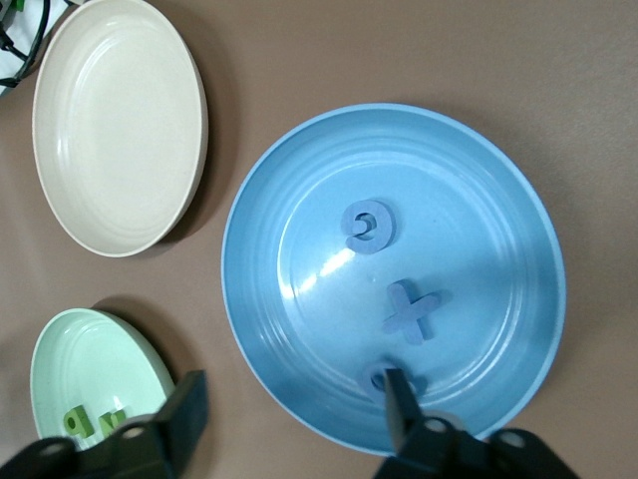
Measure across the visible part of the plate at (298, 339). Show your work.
Actual span ~ 19.3 cm
Edges: (225, 307), (559, 245)
Span in the image = sqrt((559 - 225)**2 + (307 - 245)**2) = 340 px
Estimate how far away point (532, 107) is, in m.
0.188
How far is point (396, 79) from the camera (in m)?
0.215
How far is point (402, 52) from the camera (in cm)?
21.2
